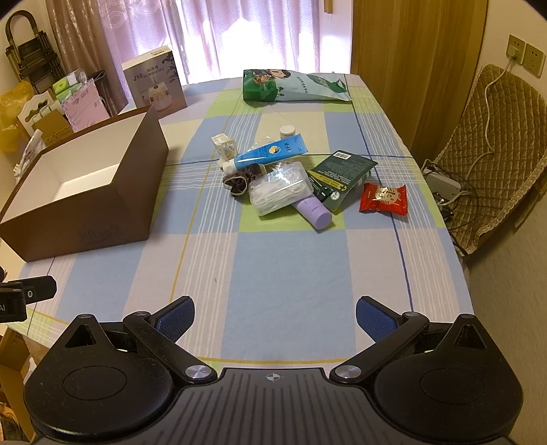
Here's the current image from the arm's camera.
Question: Guess how far the point @ 294,274 is from the lens.
Answer: approximately 321 millimetres

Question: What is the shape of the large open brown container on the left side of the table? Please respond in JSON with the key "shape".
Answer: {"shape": "rectangular"}

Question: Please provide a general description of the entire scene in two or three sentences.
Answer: A table with a grey-blue covering holds a cluster of small, colourful packaged items towards its far side, with an open brown box at the left. Curtains and a yellow-brown panel stand behind the table, and a woven chair is visible at the right. Black gripper parts occupy the lower edge of the view.

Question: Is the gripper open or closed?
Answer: The gripper is open.

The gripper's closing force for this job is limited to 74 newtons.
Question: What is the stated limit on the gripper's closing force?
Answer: The closing force is limited to 74 newtons.

